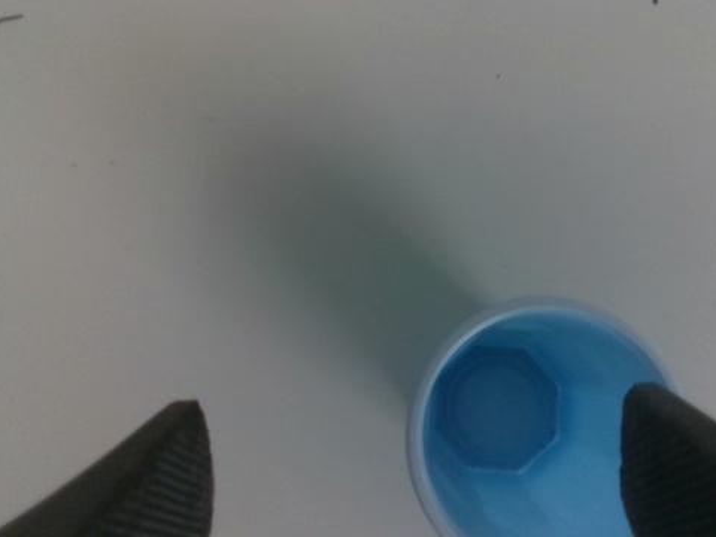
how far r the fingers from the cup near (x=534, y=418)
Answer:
~140mm
